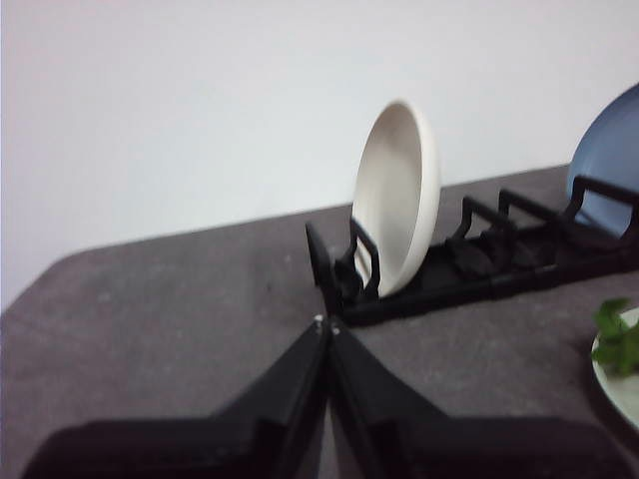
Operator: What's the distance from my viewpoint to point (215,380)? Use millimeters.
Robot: 395
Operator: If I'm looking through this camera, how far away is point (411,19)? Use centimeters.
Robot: 73.4
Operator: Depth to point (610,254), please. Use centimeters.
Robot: 47.0
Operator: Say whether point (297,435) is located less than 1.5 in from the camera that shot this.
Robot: no
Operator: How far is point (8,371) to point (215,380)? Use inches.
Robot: 8.8
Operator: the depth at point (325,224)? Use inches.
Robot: 28.5
